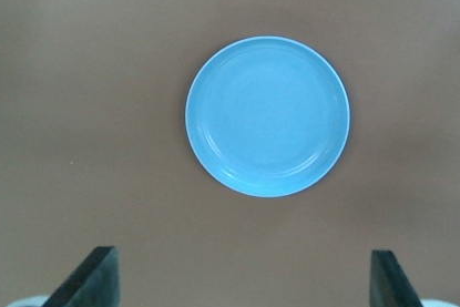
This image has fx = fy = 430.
Question: How would the gripper need to translate, in its own coordinates, for its tips to touch the blue plate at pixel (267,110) (cm)? Positive means right and up and forward.
Answer: 0.3, 0.8, 37.7

